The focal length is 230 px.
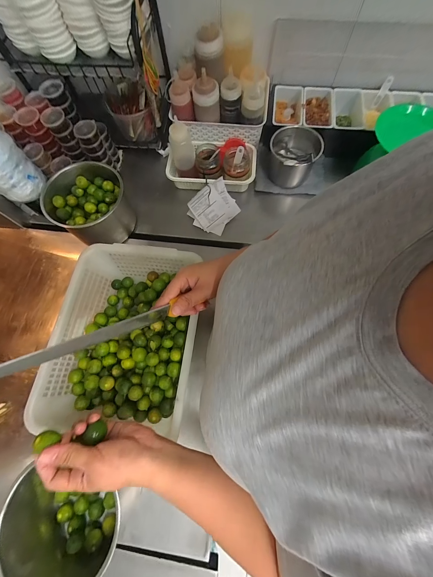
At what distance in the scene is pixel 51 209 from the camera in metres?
0.534

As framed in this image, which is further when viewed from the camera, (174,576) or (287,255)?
(174,576)

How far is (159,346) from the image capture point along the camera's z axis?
446mm

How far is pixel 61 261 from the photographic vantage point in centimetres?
58.9

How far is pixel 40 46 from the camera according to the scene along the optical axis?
479 millimetres

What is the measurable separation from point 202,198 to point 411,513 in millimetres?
585

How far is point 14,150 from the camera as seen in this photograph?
0.475m

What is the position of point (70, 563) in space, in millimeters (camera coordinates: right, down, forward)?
(-229, 429, 355)

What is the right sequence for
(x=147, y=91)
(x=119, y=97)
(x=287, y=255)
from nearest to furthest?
(x=287, y=255) → (x=147, y=91) → (x=119, y=97)

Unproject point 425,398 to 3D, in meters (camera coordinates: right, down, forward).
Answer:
(0.115, 0.060, 0.125)

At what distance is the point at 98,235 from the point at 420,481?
1.999ft

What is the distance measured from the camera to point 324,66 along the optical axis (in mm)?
573

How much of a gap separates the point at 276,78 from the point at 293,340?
73.0cm

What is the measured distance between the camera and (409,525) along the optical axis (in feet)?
0.371

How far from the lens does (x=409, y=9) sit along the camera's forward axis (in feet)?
1.710

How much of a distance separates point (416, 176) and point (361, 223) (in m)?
0.053

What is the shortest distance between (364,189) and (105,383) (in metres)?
0.486

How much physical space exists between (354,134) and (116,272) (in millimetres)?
737

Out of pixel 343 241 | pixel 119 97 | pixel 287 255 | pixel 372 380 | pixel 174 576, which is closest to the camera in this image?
pixel 372 380

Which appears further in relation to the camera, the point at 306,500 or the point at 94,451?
the point at 94,451

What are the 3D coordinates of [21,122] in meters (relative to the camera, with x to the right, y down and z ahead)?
(-0.443, -0.377, 0.516)

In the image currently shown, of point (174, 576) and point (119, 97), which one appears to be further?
point (119, 97)

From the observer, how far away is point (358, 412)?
14.3 cm
